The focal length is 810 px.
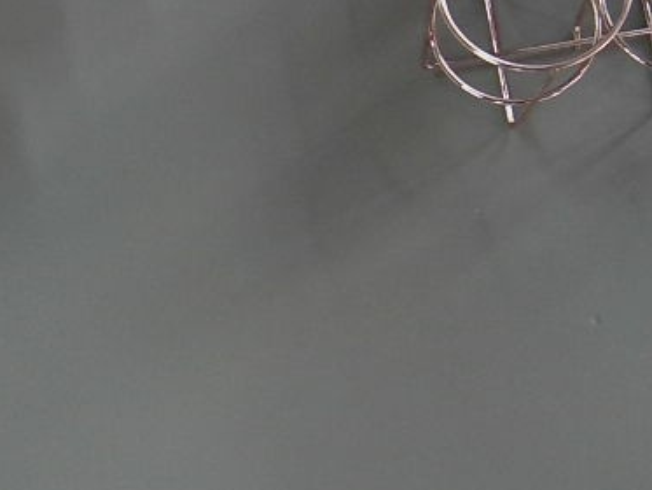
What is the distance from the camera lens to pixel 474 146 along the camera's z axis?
1.547 ft

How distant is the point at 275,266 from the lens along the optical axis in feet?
1.55

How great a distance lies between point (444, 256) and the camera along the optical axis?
467 mm

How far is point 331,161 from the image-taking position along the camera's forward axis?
0.48m

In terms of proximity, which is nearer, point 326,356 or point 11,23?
point 326,356

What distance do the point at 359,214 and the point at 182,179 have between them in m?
0.11

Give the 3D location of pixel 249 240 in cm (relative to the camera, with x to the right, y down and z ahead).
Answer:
(-4.5, -0.3, 47.5)

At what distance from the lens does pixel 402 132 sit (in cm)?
47.5

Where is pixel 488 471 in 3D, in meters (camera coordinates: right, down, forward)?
(0.088, 0.123, 0.455)

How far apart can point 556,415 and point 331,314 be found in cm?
13.4

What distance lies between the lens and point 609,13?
473 mm

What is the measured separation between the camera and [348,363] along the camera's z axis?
465 mm

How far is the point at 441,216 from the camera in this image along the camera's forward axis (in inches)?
18.47

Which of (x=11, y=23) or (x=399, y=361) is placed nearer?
(x=399, y=361)

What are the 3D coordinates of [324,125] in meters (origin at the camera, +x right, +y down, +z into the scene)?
(-0.001, -0.071, 0.478)

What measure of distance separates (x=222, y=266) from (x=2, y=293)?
0.14 m

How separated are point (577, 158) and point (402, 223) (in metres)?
0.10

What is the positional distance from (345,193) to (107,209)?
14.3 cm

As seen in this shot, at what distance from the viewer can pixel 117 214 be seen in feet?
1.58

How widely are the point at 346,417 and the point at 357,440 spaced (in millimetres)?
13
